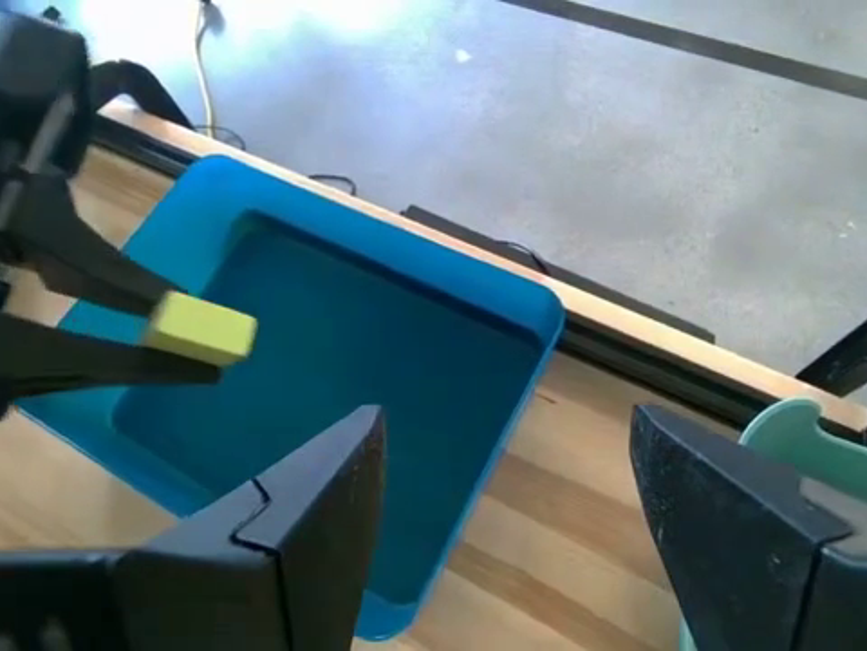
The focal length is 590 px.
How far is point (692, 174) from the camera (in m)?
1.435
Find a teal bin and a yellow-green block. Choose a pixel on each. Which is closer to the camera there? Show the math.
Teal bin: pixel (405, 328), depth ≈ 37.7 cm
Yellow-green block: pixel (197, 328), depth ≈ 20.8 cm
Depths: 20.8 < 37.7
Answer: yellow-green block
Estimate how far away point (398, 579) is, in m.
0.317
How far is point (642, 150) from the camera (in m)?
1.474
